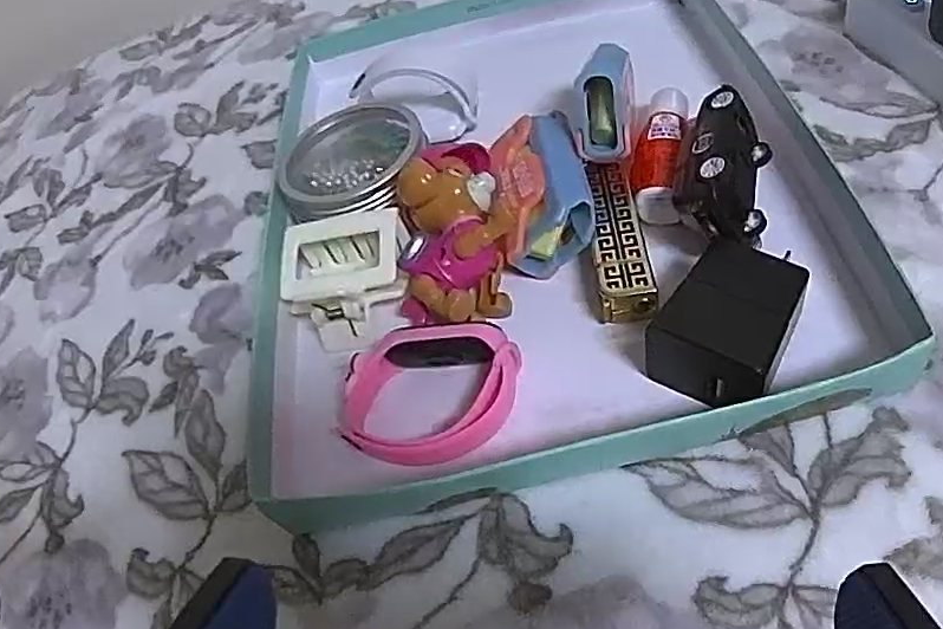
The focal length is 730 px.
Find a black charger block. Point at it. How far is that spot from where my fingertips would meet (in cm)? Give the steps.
Where the fingertips would meet: at (554, 559), depth ≈ 12.9 cm
Black charger block: at (715, 338), depth ≈ 22.6 cm
Forward = object depth - fingertip depth = 22.6 - 12.9 = 9.7 cm
Right of the fingertips ≈ 5.2 cm
Down from the fingertips ≈ -4.3 cm
Distance = √(forward² + right² + down²) = √(9.7² + 5.2² + (-4.3)²) = 11.8 cm
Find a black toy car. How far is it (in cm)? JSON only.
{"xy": [715, 188], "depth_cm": 24.5}
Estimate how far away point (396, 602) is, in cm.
22.5
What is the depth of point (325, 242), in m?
0.282
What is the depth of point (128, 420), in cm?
28.7
